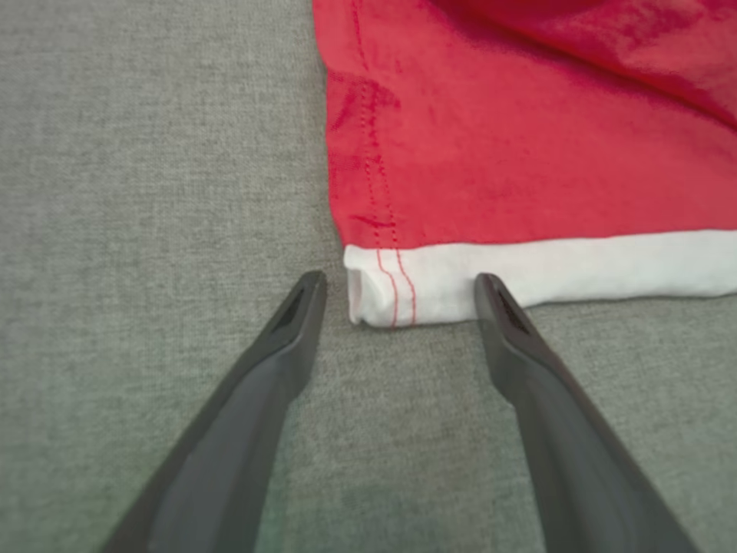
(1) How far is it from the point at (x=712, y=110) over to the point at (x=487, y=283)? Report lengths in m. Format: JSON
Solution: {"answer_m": 0.125}
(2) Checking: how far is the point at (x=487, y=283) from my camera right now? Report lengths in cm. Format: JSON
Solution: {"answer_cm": 9.5}
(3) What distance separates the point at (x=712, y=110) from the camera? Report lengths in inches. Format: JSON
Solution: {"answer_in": 5.1}
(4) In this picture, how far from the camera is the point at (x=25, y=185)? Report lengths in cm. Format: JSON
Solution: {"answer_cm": 9.7}
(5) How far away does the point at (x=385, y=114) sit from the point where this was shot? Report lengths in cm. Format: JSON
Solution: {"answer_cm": 11.8}
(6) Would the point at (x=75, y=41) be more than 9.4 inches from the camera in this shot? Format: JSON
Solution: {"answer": false}
